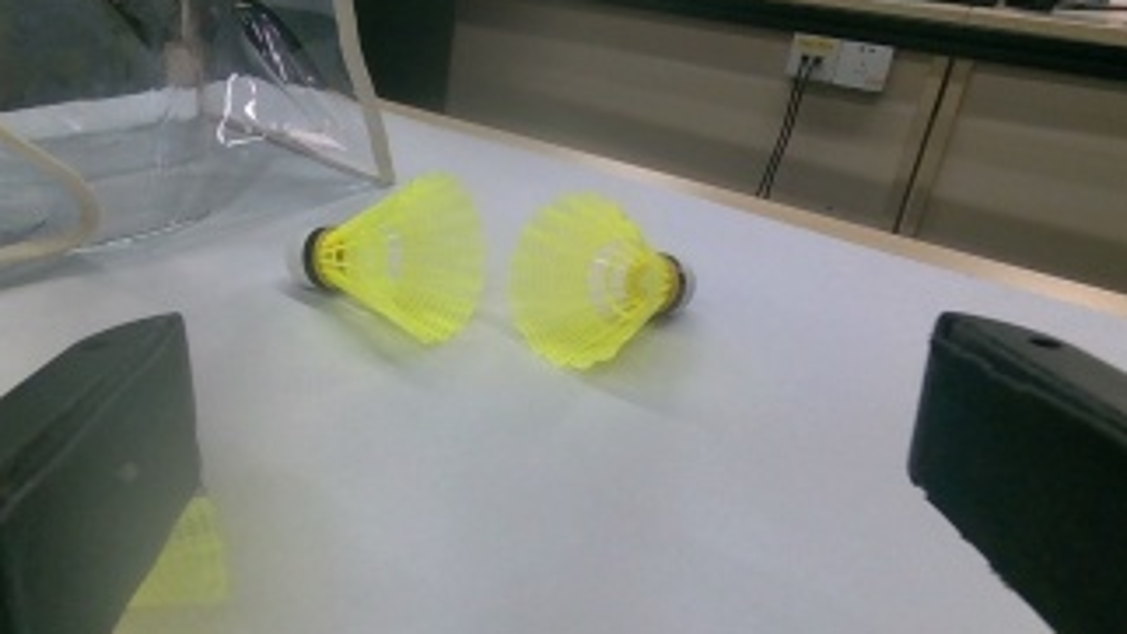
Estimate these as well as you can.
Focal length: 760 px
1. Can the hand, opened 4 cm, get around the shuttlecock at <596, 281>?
no
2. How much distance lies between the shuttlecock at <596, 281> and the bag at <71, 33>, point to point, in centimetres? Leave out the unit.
22.6
